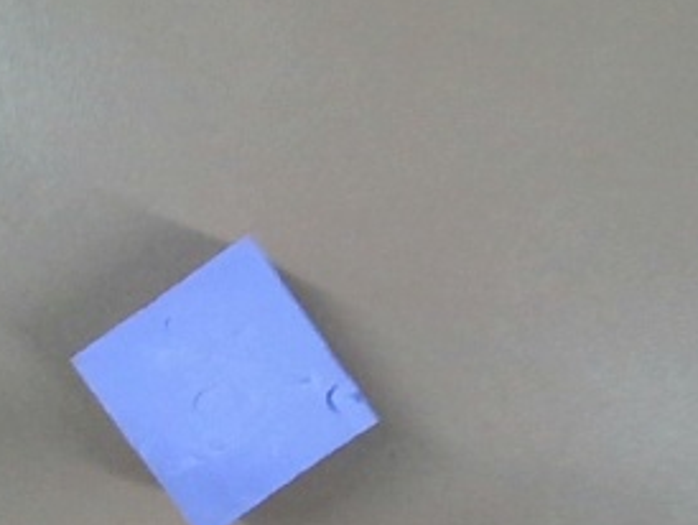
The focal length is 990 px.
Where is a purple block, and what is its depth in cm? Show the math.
Pixel: (220, 381)
Opposite edges: (161, 298), (288, 479)
Span in the image = √((288 − 161)² + (479 − 298)²) = 221 px
Real span ≈ 6.1 cm
Depth = focal length × real span ÷ span in the image = 990 × 6.1 ÷ 221 = 27.3 cm
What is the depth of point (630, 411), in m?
0.342
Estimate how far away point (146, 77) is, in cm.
31.8
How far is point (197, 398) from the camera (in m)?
0.274
